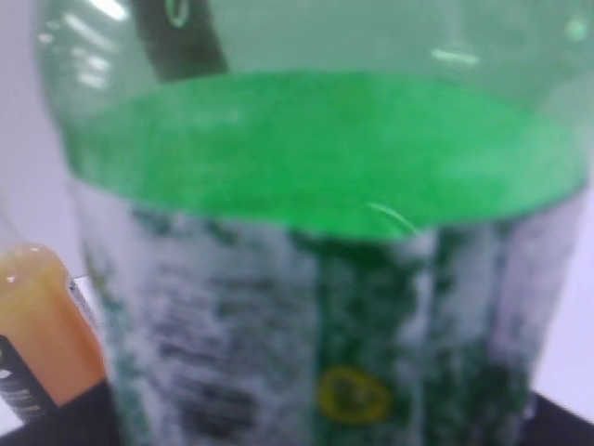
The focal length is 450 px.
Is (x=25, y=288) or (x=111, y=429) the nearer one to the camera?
(x=111, y=429)

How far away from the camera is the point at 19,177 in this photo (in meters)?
0.413

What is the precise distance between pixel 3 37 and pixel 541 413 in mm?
433

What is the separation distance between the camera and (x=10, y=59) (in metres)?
0.371

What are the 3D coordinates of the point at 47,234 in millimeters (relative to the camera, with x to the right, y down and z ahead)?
(-242, 23, 441)

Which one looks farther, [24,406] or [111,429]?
[24,406]

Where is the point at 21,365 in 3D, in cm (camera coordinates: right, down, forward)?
(-14.2, 7.9, 23.5)

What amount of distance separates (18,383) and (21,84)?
25.5cm

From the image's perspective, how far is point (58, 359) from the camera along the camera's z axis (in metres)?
0.255

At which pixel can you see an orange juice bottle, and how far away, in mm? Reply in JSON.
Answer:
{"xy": [42, 321], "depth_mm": 248}

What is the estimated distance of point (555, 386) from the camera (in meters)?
0.243

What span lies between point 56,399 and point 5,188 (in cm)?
24.3

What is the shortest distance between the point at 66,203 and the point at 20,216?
1.67 inches

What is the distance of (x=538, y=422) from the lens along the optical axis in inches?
2.61

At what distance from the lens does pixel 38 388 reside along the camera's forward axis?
0.800 ft

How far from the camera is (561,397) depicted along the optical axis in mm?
242

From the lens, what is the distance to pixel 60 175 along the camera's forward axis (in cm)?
42.0

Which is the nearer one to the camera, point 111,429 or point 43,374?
point 111,429
